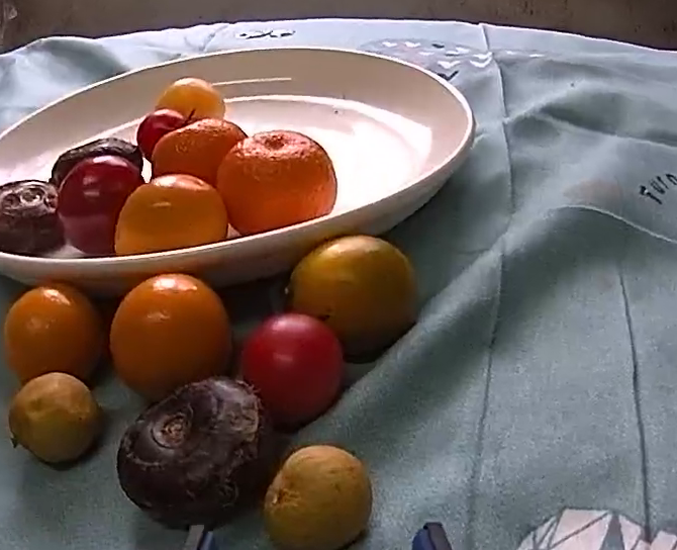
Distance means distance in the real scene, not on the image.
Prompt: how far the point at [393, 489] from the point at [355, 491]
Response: 0.016 m

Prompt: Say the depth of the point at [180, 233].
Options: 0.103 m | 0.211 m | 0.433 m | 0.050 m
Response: 0.211 m

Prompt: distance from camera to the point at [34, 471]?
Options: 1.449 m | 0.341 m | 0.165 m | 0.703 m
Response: 0.165 m

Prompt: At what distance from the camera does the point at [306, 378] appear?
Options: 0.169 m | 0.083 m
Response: 0.169 m

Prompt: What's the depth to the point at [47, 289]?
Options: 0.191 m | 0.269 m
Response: 0.191 m

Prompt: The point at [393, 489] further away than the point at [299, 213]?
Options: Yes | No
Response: No

